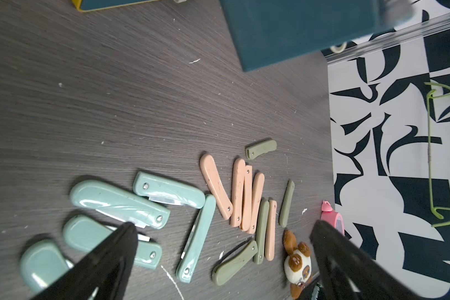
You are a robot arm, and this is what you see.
the teal knife near (93, 194) from gripper fingertips ... 133 mm
